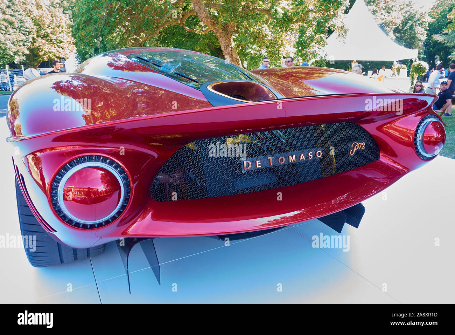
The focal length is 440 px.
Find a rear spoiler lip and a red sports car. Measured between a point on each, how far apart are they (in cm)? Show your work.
Rear spoiler lip: pixel (216, 108), depth: about 176.0 cm
Red sports car: pixel (204, 149), depth: about 199.8 cm
Difference across the image: about 16.5 cm
Depth difference = 199.8 - 176.0 = 23.8 cm
Distance = sqrt(difference across the image^2 + depth difference^2) = sqrt(16.5^2 + 23.8^2) = 29.0 cm
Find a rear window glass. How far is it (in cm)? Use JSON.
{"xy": [192, 67], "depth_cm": 249.5}
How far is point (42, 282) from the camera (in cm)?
224.5
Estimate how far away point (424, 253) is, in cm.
239.9
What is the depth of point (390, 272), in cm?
224.5
